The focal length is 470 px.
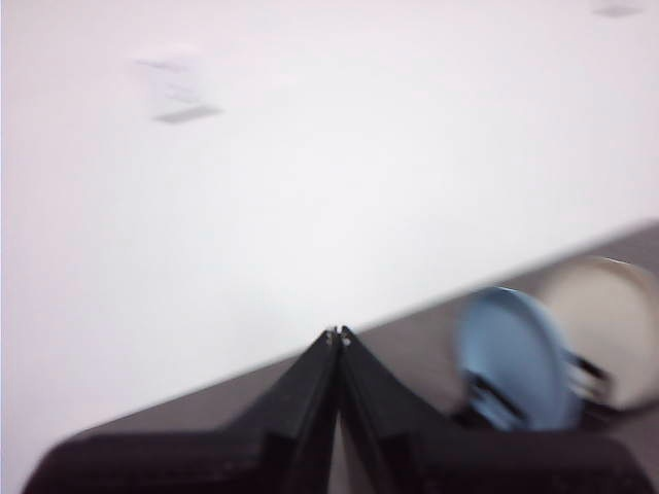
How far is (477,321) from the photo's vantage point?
0.671m

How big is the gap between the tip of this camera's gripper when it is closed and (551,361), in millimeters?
511

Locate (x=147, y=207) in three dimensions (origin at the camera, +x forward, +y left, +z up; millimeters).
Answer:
(748, 302, 64)

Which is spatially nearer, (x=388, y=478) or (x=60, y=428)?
(x=388, y=478)

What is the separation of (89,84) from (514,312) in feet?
2.222

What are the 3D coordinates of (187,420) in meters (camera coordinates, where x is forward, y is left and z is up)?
(0.792, 0.251, -0.292)

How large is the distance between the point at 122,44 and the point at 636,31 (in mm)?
925

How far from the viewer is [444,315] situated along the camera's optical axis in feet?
3.035

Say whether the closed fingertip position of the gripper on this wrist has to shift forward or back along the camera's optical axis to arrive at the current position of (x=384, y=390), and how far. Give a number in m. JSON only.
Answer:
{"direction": "back", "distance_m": 0.040}

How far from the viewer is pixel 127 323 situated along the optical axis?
0.791 meters

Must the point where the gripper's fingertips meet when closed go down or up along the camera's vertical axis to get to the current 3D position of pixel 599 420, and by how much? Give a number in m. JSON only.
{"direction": "down", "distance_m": 0.193}

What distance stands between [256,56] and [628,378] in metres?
0.701

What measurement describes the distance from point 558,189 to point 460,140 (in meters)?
0.267

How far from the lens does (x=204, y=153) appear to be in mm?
753

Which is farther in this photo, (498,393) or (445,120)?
(445,120)

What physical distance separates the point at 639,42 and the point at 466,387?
753 millimetres

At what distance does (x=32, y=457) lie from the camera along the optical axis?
79.7cm

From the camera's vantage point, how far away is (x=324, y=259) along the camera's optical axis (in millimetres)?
874

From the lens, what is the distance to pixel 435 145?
2.842ft

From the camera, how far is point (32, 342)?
750 mm

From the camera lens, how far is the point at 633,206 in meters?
1.059

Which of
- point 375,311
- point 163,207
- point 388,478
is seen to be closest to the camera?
point 388,478

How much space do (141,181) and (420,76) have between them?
1.638 feet

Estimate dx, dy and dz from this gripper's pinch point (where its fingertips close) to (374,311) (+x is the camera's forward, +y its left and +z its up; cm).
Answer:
(81.7, -7.6, -10.3)

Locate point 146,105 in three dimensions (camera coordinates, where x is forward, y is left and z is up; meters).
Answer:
(0.710, 0.288, 0.215)

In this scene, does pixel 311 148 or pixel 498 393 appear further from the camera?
pixel 311 148

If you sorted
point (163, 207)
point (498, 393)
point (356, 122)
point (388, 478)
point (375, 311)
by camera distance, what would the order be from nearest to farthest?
point (388, 478) → point (498, 393) → point (163, 207) → point (356, 122) → point (375, 311)
